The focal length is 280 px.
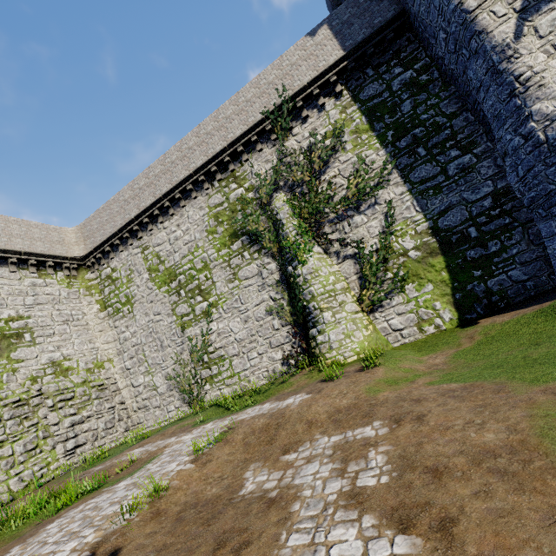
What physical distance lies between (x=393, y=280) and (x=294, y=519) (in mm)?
10637

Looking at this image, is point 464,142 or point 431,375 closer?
point 431,375

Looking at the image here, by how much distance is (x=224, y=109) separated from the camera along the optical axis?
53.9 feet

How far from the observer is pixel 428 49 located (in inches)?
500

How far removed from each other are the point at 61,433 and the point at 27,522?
301 inches

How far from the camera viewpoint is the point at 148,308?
18453 mm

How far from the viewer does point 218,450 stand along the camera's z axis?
802cm

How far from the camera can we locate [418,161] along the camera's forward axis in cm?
1273

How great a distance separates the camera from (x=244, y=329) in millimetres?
15633

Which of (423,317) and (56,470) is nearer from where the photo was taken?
(423,317)

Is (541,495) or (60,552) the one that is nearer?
(541,495)

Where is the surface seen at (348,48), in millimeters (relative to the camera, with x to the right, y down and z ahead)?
(3508, -11385, 13773)

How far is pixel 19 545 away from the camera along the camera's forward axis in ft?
21.9

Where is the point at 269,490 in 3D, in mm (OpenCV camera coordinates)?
(-157, 4053, 5305)

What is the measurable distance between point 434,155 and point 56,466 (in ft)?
76.2

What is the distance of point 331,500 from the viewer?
4.25 m

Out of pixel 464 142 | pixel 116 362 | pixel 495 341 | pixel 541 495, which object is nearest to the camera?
pixel 541 495

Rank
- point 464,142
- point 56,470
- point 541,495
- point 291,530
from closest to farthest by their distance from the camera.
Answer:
point 541,495, point 291,530, point 464,142, point 56,470

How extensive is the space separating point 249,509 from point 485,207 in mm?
13388

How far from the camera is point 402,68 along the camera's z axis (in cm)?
1322

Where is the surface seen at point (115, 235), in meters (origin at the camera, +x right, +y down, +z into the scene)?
(-11.37, -2.96, 19.52)

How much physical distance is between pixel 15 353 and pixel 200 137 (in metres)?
16.0

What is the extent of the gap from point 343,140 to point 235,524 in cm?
1513
